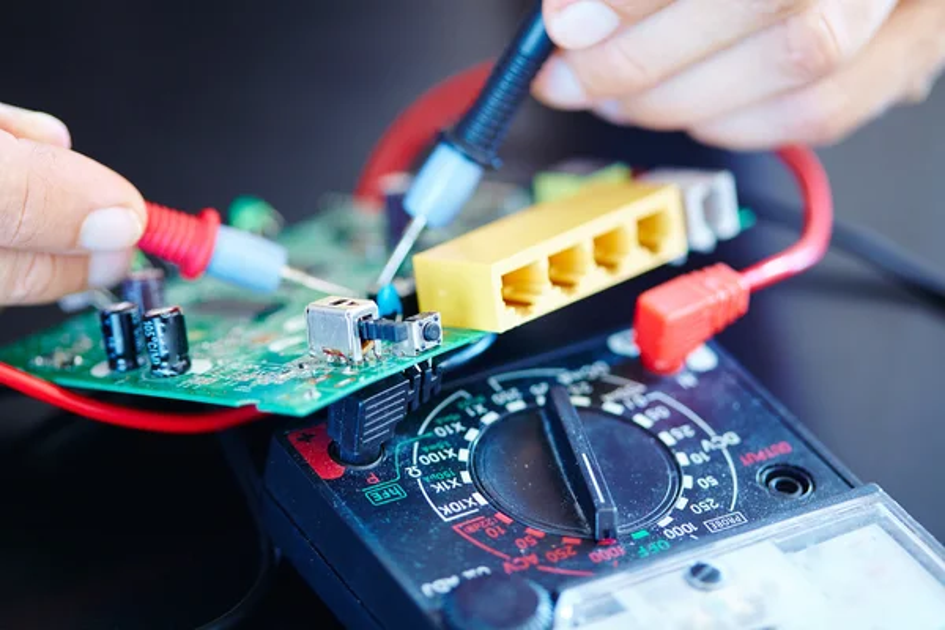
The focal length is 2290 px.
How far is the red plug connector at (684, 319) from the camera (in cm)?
46.8
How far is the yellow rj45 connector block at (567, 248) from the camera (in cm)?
46.3
